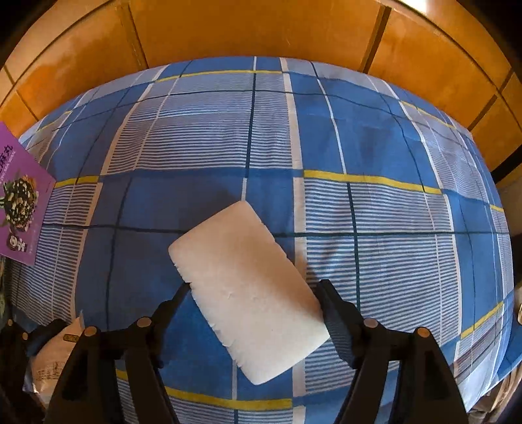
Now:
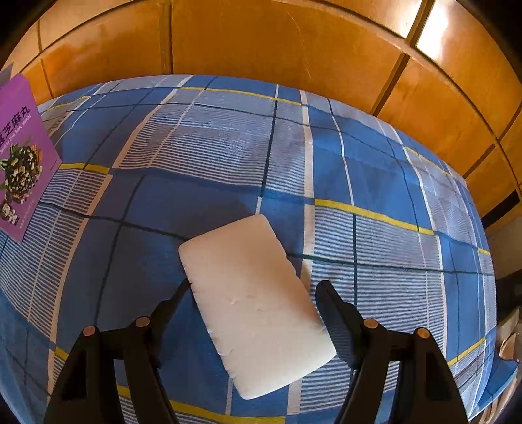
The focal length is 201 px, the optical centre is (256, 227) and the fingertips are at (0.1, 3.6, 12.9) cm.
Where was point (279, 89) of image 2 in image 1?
[257, 61]
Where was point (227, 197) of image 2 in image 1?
[213, 183]
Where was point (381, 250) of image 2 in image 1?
[383, 216]
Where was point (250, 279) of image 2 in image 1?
[242, 271]
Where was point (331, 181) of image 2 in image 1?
[321, 149]
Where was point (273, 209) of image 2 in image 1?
[260, 188]
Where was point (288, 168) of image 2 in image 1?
[272, 143]
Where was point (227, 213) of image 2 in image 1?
[215, 199]
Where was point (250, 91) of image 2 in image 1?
[226, 69]
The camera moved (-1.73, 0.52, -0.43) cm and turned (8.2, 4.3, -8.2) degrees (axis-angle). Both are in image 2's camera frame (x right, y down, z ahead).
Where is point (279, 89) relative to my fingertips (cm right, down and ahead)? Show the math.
In image 1: (257, 61)
Lens distortion: too large to triangulate
Depth ≈ 23.7 cm
Right of the camera ≈ 3.3 cm
Down from the camera ≈ -19.8 cm
Offset = (right, down, depth) - fingertips = (3.3, -19.8, 23.7) - (0.1, 3.6, 12.9) = (3.2, -23.4, 10.8) cm
Would the fingertips close on that exact spot? no
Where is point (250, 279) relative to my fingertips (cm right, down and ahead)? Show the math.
In image 1: (242, 271)
Lens distortion: small
Corrected for the turn = (242, 271) rotated by (-8.2, -4.3, 8.2) degrees = (217, 299)
Parallax in x = 217 - 250 = -33 px
Pixels from centre = 217 - 256 = -39 px
Depth = (focal length × move right - pixels from centre × move ahead) / parallax = (201 × (-1.73) - (-39) × (-0.43)) / (-33) = (-347.73 - 16.77) / (-33) = -364.5 / (-33) = 11.0 cm
Right of the camera = (x - centre x) × depth / focal length = (250 - 256) × 11.0 / 201 = -0.3 cm
Down from the camera = (y - centre y) × depth / focal length = (279 - 227) × 11.0 / 201 = 2.8 cm
Offset = (right, down, depth) - fingertips = (-0.3, 2.8, 11.0) - (0.1, 3.6, 12.9) = (-0.4, -0.8, -1.9) cm
Would the fingertips close on that exact spot? maybe
